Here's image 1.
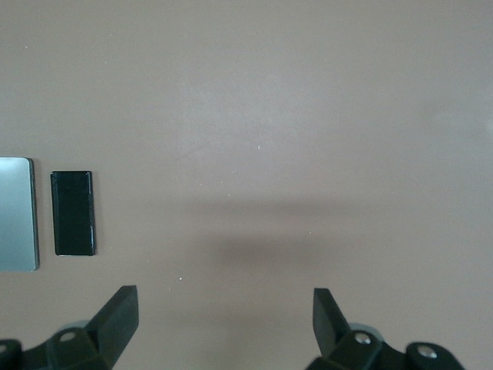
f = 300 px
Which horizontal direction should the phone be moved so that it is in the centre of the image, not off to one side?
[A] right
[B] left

A

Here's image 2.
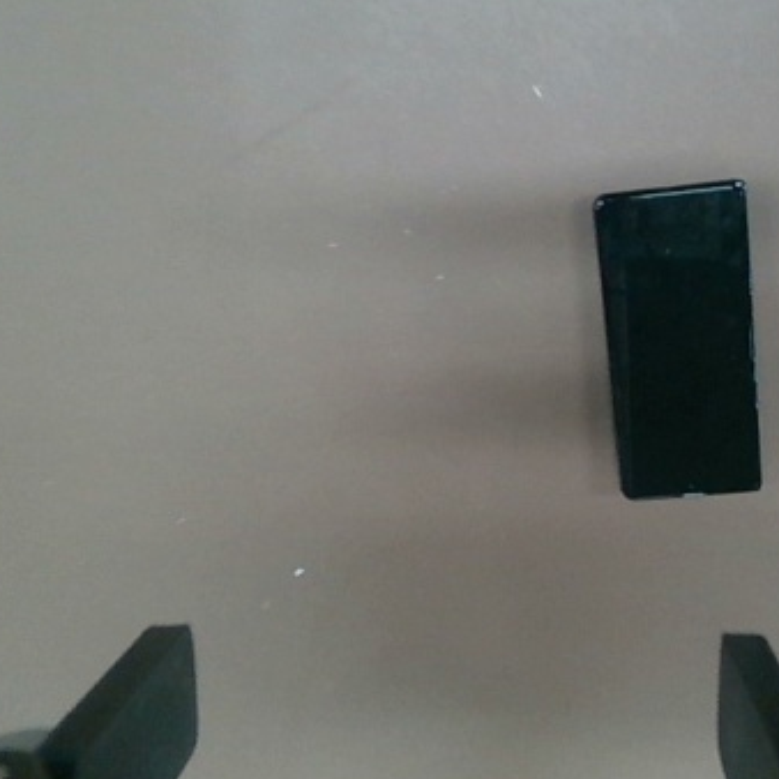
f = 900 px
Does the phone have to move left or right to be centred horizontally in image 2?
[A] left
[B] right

A

